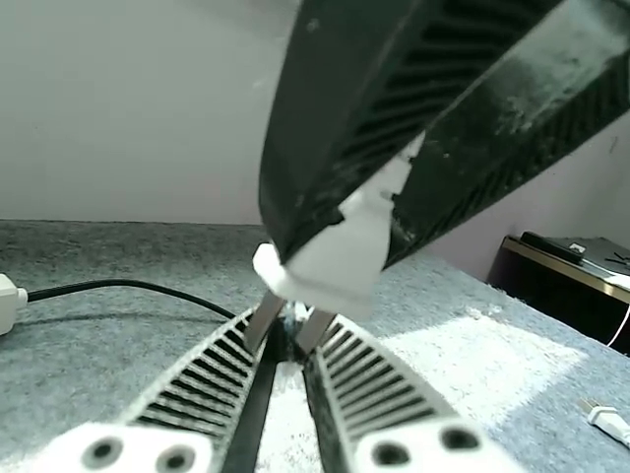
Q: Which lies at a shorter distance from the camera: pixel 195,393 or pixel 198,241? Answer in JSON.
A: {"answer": "pixel 195,393"}
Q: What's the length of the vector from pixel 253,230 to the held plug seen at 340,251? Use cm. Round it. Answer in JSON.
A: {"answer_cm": 40}
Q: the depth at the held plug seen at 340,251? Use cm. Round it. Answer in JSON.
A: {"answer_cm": 8}
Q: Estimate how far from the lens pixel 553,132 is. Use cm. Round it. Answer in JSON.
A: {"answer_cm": 9}
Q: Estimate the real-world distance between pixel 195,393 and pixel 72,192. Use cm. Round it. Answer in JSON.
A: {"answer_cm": 33}
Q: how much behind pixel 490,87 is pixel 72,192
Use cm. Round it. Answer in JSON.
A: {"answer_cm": 27}
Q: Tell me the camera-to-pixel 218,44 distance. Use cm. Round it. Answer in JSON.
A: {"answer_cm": 39}
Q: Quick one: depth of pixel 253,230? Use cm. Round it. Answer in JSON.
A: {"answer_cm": 48}
